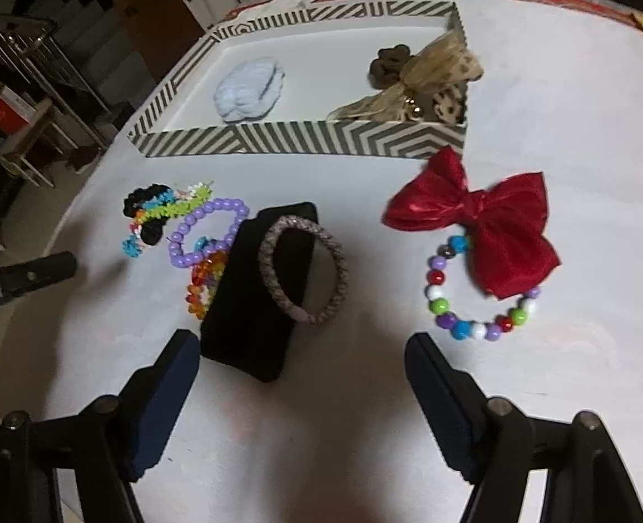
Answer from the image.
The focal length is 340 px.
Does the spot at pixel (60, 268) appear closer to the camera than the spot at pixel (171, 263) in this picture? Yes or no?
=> Yes.
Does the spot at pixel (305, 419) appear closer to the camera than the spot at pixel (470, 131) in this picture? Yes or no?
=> Yes.
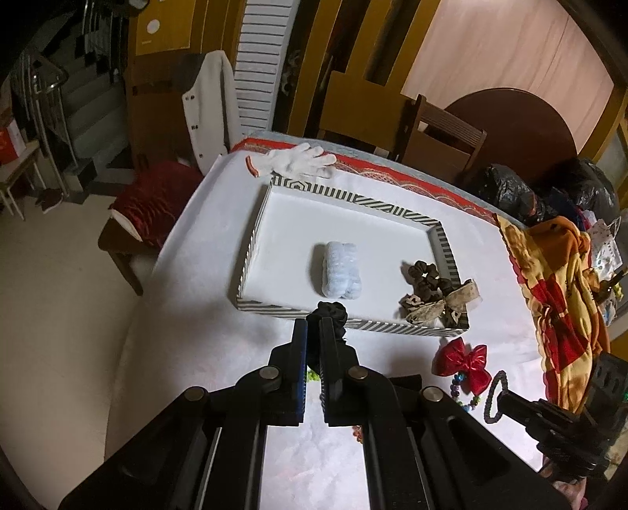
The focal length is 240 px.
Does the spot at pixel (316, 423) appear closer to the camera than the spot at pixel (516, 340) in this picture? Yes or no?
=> Yes.
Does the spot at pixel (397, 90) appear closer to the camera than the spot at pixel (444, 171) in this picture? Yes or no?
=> Yes.
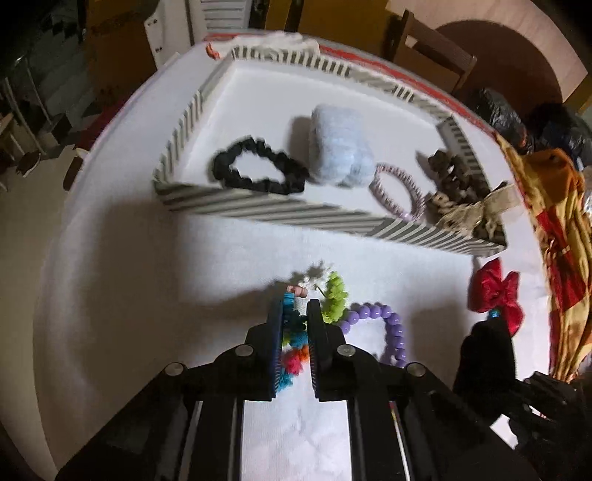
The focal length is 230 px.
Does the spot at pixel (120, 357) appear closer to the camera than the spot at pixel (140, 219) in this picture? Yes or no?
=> Yes.
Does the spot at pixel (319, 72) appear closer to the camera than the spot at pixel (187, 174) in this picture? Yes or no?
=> No.
